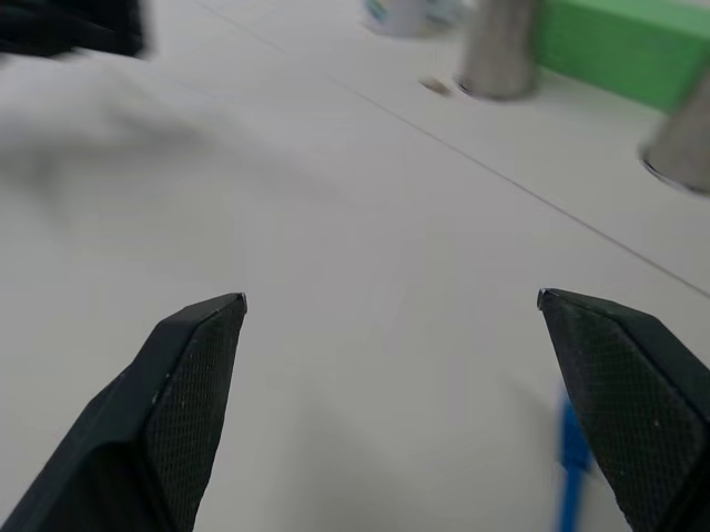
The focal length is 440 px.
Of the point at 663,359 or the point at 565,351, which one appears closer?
the point at 663,359

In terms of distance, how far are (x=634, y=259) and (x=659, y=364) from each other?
0.632ft

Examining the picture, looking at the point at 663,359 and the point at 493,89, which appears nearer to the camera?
the point at 663,359

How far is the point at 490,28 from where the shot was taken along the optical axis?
323mm

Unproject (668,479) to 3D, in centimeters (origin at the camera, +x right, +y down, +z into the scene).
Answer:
(4.6, 3.1, 6.1)

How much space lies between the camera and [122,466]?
2.25 inches

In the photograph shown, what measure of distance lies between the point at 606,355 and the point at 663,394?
1.4 cm

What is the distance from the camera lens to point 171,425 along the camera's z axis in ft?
0.206

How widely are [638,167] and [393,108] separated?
0.171 m

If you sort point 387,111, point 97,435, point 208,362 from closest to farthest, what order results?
point 97,435 < point 208,362 < point 387,111

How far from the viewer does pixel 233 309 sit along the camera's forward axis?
97 mm

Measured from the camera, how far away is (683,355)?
0.067m

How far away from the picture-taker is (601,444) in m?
0.077

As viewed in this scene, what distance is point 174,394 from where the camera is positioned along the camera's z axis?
6.4cm

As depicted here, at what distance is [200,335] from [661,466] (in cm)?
7.4

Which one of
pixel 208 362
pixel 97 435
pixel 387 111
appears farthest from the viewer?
pixel 387 111

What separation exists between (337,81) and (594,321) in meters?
0.328

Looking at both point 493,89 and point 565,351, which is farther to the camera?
point 493,89

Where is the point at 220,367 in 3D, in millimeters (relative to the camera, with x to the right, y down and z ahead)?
(-25, 20, 85)

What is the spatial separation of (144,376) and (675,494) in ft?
0.255

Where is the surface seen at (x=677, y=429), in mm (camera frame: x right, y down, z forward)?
(46, 23, 60)

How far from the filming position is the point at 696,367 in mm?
64

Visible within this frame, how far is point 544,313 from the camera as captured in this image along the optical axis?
0.103 meters
